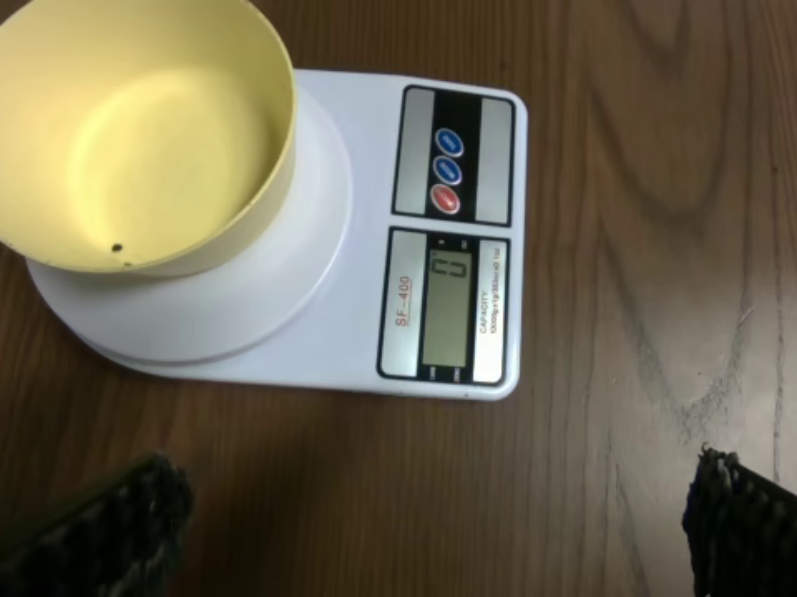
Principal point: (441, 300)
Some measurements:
Using the camera axes x right, y up, z backward, what are the x, y, z coordinates of the display in centimetres? (0.2, 1.6, -24.4)
